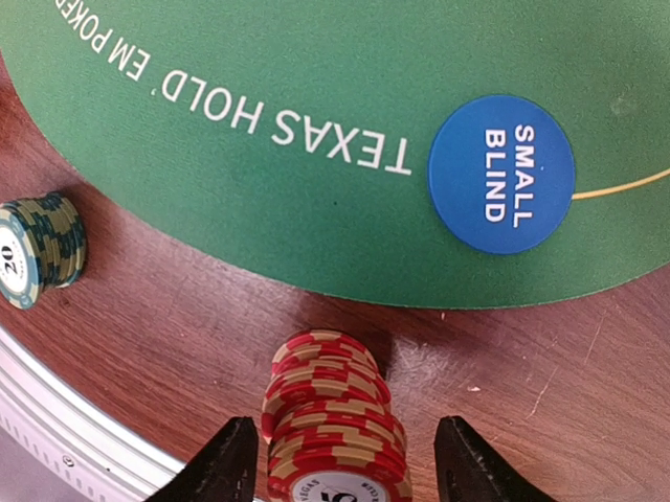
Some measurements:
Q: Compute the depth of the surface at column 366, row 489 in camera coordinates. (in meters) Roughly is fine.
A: ~0.08 m
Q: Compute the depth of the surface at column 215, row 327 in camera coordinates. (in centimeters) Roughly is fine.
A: ~13 cm
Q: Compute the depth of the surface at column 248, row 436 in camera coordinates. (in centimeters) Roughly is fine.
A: ~8 cm
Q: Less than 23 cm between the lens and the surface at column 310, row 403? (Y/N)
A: Y
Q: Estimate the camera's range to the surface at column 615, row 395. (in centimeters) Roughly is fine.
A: ~12 cm
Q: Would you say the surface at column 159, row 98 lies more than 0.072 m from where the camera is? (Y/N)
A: Y
